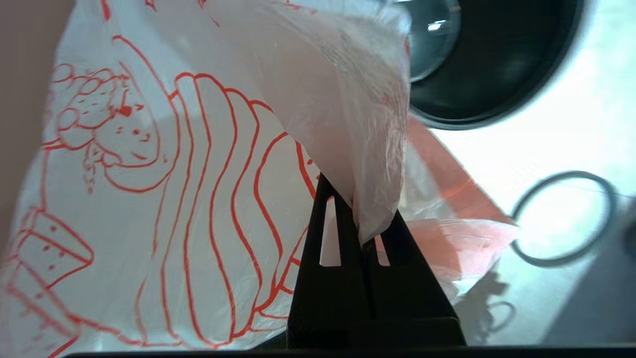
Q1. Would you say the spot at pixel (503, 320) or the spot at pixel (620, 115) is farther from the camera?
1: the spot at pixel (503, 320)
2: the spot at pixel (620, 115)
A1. 1

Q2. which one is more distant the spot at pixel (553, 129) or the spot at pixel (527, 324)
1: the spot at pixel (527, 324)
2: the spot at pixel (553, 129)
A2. 1

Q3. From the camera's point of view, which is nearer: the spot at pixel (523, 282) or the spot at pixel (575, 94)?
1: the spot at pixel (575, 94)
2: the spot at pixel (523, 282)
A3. 1

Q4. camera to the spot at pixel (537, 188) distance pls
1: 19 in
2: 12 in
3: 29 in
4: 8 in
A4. 3

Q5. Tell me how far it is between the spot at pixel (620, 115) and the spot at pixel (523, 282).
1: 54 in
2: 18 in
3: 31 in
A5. 2

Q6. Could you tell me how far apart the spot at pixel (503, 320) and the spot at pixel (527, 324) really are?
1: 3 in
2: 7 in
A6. 1

